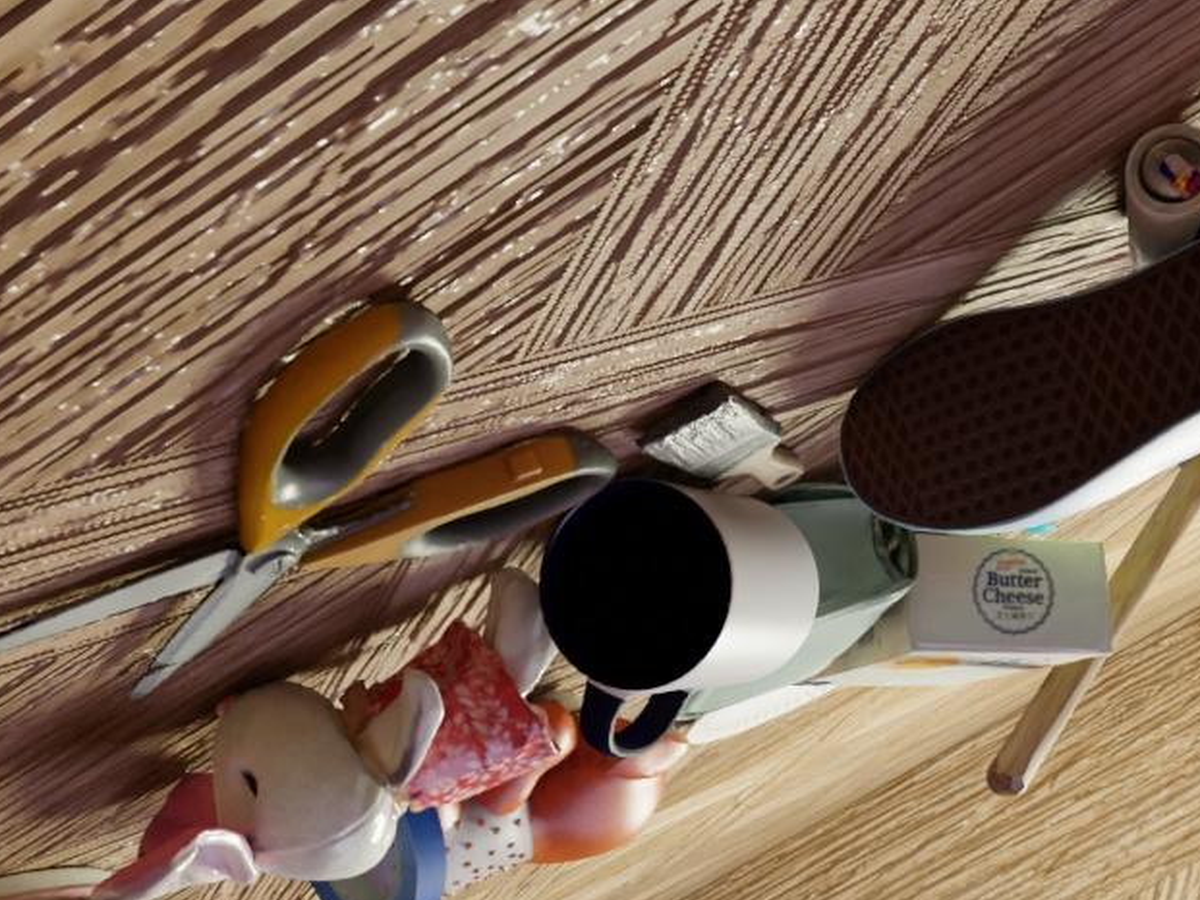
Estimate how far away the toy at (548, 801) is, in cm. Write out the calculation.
Opposite edges: (435, 814), (691, 748)
Actual size across the view ≈ 13.6 cm
Size in the image = √((691 − 435)² + (814 − 748)²) = 264 px
Focal length ≈ 1770 px
Depth = focal length × actual size ÷ size in the image = 1770 × 13.6 ÷ 264 = 91.2 cm
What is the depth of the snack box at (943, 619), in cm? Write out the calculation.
Opposite edges: (850, 647), (1112, 645)
Actual size across the view ≈ 13.7 cm
Size in the image = √((1112 − 850)² + (647 − 645)²) = 262 px
Depth = focal length × actual size ÷ size in the image = 1770 × 13.7 ÷ 262 = 92.6 cm
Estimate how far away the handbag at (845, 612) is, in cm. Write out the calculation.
Opposite edges: (797, 485), (700, 719)
Actual size across the view ≈ 11.8 cm
Size in the image = √((797 − 700)² + (719 − 485)²) = 253 px
Depth = focal length × actual size ÷ size in the image = 1770 × 11.8 ÷ 253 = 82.6 cm
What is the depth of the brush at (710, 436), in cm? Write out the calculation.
Opposite edges: (660, 410), (801, 477)
Actual size across the view ≈ 6.0 cm
Size in the image = √((801 − 660)² + (477 − 410)²) = 156 px
Depth = focal length × actual size ÷ size in the image = 1770 × 6.0 ÷ 156 = 68.1 cm
